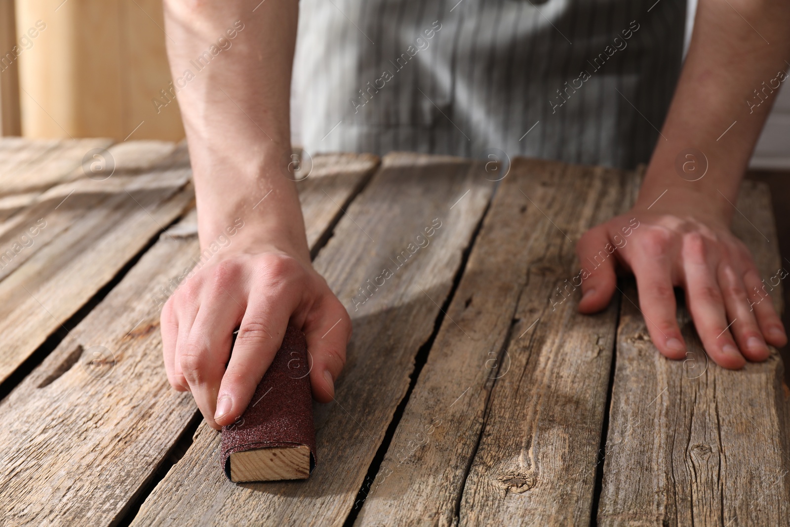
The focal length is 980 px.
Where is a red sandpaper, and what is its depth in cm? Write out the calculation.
Location: (276, 406)
Edges: (228, 479), (306, 341)
Size in pixels = √((306 - 228)² + (479 - 341)²) = 159 px
Real size ≈ 8.0 cm
Depth = focal length × real size / size in pixels = 980 × 8.0 / 159 = 49.3 cm
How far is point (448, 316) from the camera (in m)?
0.610
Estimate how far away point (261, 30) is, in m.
0.612
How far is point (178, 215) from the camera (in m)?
0.732
